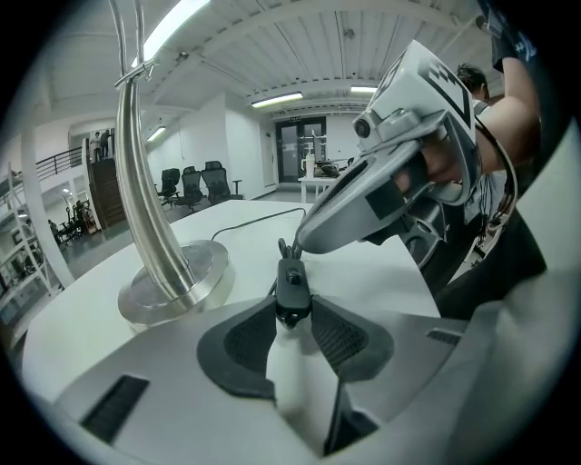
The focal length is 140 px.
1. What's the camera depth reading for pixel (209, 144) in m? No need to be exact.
2.7
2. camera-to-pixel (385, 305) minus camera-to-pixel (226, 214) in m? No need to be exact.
-0.3
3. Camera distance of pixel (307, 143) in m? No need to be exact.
4.1
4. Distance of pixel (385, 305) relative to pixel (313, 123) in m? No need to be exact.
5.2
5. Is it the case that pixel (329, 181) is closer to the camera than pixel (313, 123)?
yes
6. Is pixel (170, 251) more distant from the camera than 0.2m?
no
